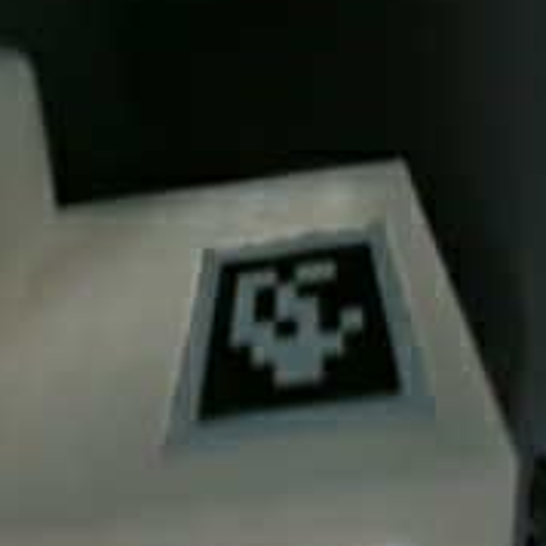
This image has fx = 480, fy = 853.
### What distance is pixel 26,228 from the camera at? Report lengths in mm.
About 63 mm.

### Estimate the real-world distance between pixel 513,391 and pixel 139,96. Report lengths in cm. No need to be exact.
About 8 cm.

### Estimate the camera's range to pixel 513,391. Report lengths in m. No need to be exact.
About 0.09 m.

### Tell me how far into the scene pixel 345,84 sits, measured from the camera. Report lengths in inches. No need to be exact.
About 3 in.

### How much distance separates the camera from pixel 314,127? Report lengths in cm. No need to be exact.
About 8 cm.

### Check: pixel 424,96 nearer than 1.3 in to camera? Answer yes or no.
No.

